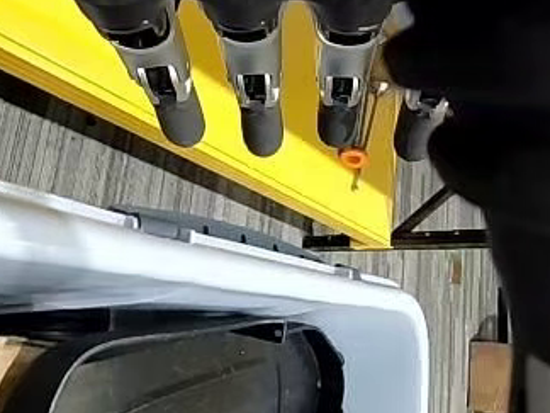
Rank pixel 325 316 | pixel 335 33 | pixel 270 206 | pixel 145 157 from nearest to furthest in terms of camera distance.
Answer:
pixel 335 33
pixel 325 316
pixel 145 157
pixel 270 206

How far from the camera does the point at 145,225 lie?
206mm

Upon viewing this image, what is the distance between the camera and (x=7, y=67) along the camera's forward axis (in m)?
0.44

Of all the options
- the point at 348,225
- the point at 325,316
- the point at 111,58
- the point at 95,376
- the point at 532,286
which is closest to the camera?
the point at 532,286

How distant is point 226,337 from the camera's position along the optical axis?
301 millimetres

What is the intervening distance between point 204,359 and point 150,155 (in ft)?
1.57

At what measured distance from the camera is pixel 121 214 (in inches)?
8.07

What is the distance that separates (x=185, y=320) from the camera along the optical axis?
0.30 m

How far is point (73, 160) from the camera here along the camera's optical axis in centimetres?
63.9

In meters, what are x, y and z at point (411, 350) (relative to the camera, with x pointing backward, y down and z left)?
(-0.380, 0.106, -0.100)

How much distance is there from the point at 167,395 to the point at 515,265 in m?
0.24

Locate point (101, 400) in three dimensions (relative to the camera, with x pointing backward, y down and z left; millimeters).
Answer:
(-237, 88, 79)

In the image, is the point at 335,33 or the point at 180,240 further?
the point at 180,240

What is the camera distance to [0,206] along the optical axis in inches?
6.26

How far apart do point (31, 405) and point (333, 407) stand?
0.727 feet

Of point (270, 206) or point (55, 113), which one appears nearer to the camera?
point (55, 113)

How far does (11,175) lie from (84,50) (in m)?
0.19

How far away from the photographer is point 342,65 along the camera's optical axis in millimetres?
151

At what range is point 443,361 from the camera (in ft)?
4.41

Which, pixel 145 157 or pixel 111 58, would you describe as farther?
pixel 145 157

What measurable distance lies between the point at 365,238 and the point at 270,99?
2.262ft

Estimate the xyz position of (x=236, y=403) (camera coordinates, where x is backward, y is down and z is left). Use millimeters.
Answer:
(-302, 115, 22)

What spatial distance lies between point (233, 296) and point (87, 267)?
86 mm
